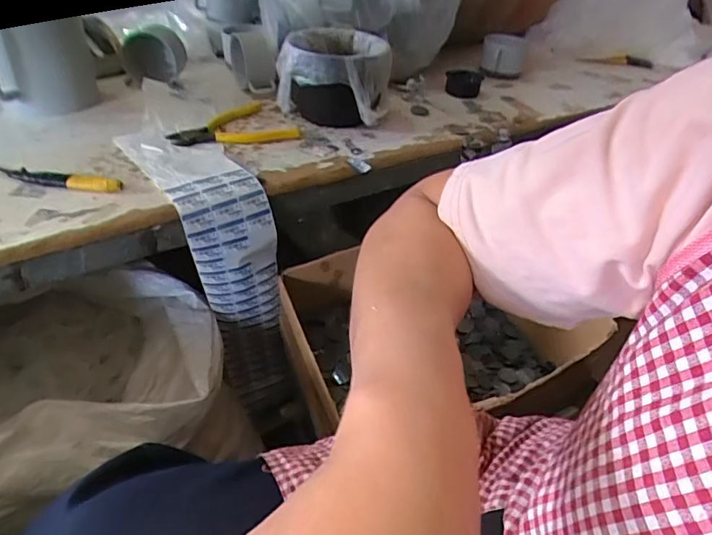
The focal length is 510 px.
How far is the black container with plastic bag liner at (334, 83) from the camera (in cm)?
77.1
